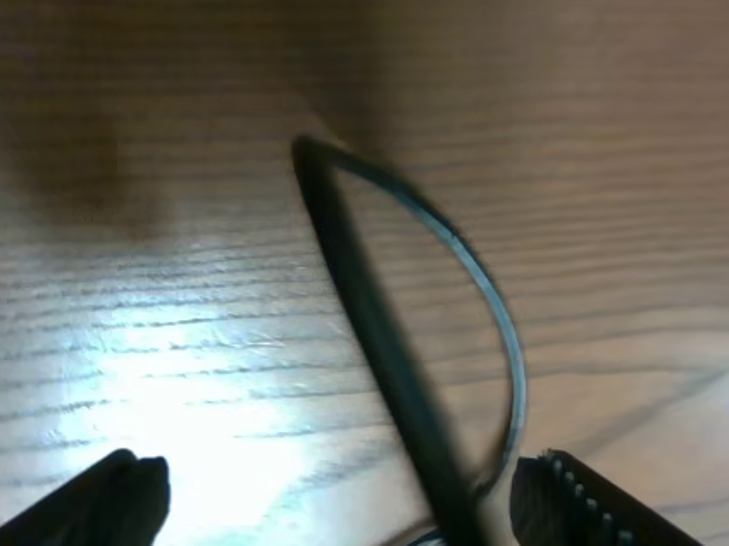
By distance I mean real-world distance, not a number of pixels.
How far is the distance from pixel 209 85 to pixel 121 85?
0.063 feet

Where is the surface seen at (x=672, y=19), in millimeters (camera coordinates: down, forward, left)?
(-71, 160, -86)

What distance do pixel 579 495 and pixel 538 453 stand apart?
0.397 ft

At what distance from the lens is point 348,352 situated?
159mm

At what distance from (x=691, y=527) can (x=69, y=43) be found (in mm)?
276

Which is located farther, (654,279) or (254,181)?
(654,279)

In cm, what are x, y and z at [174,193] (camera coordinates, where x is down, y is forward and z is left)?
(-1.9, 13.2, 4.5)

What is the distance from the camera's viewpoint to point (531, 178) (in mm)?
161

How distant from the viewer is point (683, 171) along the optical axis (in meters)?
0.18

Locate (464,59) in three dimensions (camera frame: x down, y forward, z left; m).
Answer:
(-0.054, 0.145, -0.025)

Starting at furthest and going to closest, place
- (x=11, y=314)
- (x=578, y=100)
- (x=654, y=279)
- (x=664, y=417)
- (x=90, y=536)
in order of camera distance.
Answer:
(x=664, y=417)
(x=654, y=279)
(x=578, y=100)
(x=11, y=314)
(x=90, y=536)

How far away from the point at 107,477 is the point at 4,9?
9.7 cm

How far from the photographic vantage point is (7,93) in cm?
11.6

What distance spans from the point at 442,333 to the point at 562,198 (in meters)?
0.05

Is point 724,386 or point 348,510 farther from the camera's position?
point 724,386

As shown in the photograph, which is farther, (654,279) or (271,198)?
(654,279)

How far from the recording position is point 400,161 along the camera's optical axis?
14.7cm

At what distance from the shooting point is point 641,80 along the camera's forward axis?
0.16 meters

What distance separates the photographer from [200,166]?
5.21 inches

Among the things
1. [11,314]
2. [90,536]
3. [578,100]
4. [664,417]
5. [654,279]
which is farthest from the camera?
[664,417]

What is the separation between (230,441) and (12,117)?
3.84 inches

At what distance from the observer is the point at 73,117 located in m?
0.12

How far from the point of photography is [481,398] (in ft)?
0.59
